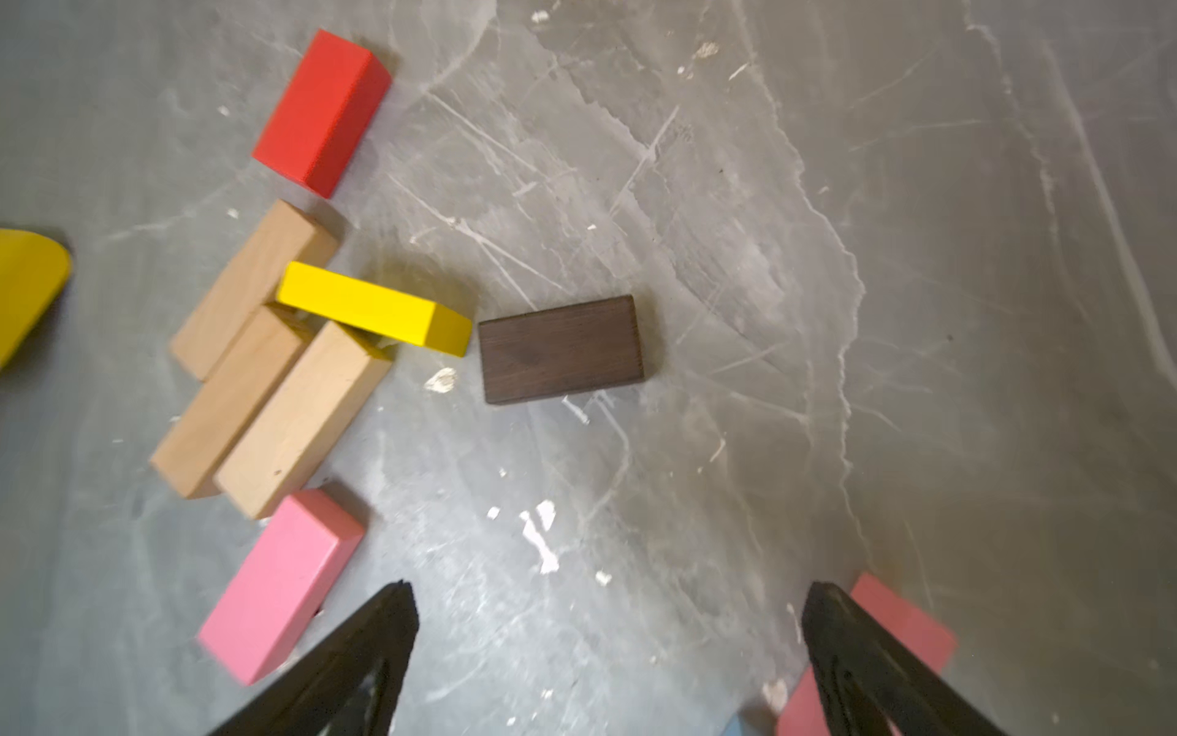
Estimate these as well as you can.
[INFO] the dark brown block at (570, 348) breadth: 30 mm
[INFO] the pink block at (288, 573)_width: 32 mm
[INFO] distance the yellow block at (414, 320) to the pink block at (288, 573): 102 mm
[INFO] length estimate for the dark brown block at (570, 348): 60 mm
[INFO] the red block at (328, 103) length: 62 mm
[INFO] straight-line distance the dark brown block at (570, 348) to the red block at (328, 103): 148 mm
